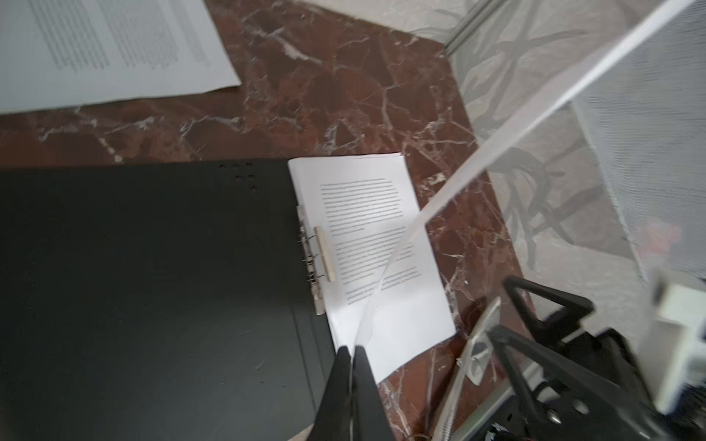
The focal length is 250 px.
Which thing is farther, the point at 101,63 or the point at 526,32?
the point at 526,32

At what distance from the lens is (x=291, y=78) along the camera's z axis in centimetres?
38.1

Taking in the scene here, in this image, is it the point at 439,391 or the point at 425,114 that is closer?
the point at 439,391

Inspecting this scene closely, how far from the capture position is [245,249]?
0.29 meters

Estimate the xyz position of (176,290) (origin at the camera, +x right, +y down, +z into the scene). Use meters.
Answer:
(-0.177, 0.067, 0.250)

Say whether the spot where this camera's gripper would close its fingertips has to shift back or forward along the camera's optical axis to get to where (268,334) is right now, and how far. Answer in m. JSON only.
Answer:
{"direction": "forward", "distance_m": 0.187}

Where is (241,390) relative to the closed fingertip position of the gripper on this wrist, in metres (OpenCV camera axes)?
(-0.114, 0.115, 0.163)

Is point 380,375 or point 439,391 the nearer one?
point 380,375

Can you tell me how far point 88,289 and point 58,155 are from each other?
0.401 ft

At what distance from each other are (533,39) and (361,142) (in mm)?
452

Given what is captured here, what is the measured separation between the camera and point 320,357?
0.30 m

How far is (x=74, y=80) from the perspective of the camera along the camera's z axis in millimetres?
250

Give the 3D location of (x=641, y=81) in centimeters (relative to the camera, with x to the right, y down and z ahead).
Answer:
(48.0, -21.4, 40.8)

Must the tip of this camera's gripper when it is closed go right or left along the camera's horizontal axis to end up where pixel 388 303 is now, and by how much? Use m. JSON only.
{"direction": "right", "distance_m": 0.055}

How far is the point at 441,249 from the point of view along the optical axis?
17.92 inches

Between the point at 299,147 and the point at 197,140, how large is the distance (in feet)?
0.41

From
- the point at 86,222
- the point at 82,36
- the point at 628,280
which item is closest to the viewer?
the point at 86,222

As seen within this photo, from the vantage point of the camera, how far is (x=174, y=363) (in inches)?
9.30

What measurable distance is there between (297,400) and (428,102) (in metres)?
0.56

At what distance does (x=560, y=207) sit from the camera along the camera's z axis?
53.1 cm

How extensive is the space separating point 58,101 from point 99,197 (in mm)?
97

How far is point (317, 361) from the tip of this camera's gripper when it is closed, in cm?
23.8

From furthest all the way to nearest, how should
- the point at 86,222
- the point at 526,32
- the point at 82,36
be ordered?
the point at 526,32 > the point at 82,36 > the point at 86,222

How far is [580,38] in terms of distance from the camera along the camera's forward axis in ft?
1.54

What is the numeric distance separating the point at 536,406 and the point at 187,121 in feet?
1.41

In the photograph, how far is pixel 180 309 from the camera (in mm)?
248

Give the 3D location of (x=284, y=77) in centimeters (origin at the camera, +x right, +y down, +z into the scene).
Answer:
(-10.2, -20.1, 37.4)
